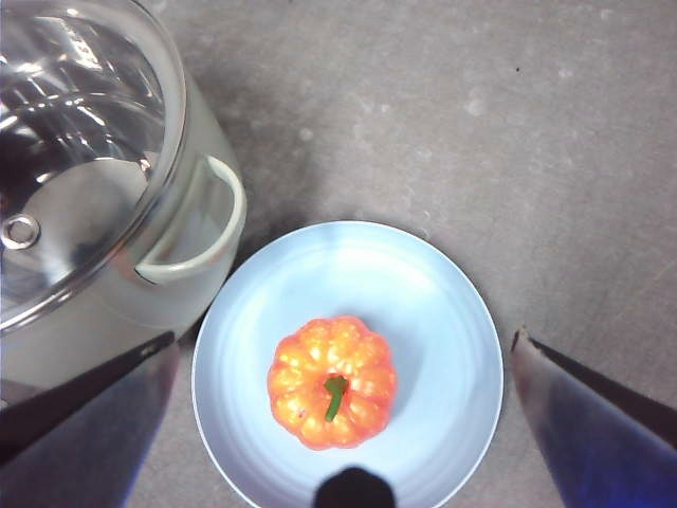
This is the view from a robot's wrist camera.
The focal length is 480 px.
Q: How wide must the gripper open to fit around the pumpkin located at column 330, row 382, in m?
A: 0.076 meters.
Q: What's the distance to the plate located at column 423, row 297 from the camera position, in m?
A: 0.344 meters.
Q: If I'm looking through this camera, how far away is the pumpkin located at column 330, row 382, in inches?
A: 10.7 inches.
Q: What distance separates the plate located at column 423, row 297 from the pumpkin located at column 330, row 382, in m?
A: 0.106 meters.
